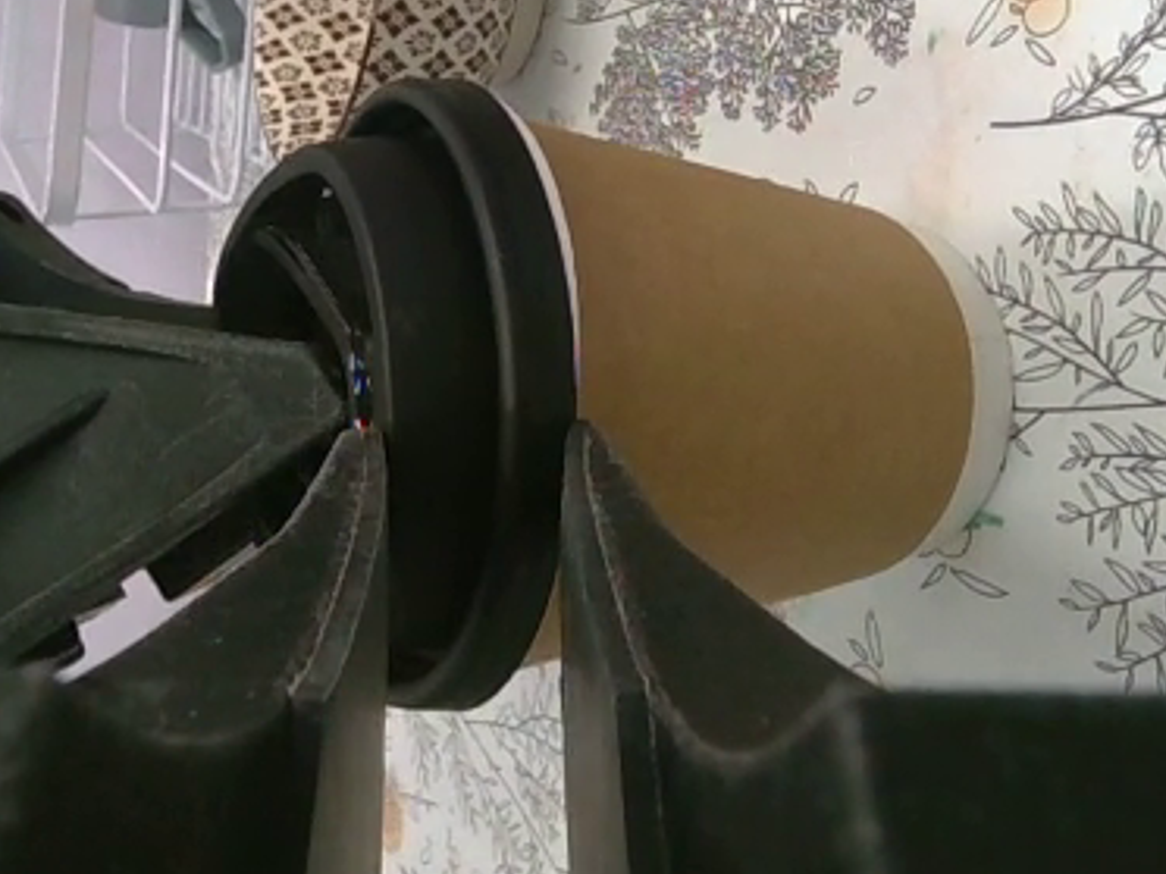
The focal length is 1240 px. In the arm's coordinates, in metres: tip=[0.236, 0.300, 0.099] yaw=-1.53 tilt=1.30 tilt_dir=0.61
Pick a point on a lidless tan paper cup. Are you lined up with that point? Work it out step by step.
Lidless tan paper cup: pixel (794, 358)
Going straight down, the gripper lands at: (750, 459)
Error right in the picture: about 0.003 m
Error up in the picture: about 0.014 m
Picture right, in the arm's axes = (cos(yaw), sin(yaw)) = (cos(-1.53), sin(-1.53)) = (0.041, -0.999)
Picture up, in the arm's axes = (-sin(yaw), cos(yaw)) = (0.999, 0.041)
Move = error right * picture right + error up * picture up = 0.003 * (0.041, -0.999) + 0.014 * (0.999, 0.041) = (0.014, -0.002) m
Goal = tip + move = (0.236, 0.300) + (0.014, -0.002) = (0.250, 0.298) m
Distance to move = sqrt(0.014^2 + (-0.002)^2) = 0.014 m
Lined up (within 0.02 m)? 0.014 < 0.02, so yes
